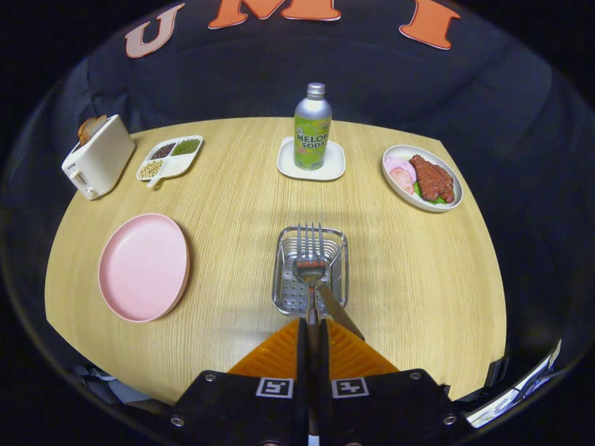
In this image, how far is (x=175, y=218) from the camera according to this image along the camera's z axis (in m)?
0.355

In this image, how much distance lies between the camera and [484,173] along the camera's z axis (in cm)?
56.4

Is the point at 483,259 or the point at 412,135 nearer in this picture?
the point at 483,259

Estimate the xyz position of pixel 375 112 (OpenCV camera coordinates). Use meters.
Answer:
(0.230, -0.395, 0.553)

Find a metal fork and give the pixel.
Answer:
(310, 246)

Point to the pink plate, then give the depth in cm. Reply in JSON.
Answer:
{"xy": [142, 266], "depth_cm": 29.2}

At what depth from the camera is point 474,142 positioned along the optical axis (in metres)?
0.506

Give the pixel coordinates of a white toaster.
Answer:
(98, 156)

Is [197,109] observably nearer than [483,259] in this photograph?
No

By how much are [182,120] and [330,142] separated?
0.613 meters

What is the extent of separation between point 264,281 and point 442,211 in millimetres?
345

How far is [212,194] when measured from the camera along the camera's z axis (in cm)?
38.7

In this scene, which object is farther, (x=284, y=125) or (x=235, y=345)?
(x=284, y=125)

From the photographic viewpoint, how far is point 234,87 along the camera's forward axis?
523 millimetres

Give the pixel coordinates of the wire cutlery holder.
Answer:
(283, 299)

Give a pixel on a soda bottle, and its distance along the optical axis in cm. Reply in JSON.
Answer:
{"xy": [311, 127], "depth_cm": 31.1}

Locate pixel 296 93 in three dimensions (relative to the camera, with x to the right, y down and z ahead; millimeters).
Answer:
(-11, -441, 531)

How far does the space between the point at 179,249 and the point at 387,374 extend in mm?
331

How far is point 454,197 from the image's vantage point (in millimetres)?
354

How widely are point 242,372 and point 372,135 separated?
58.9 cm

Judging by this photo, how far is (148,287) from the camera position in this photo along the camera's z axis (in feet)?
0.896

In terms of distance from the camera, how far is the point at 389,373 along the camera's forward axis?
0.059 meters
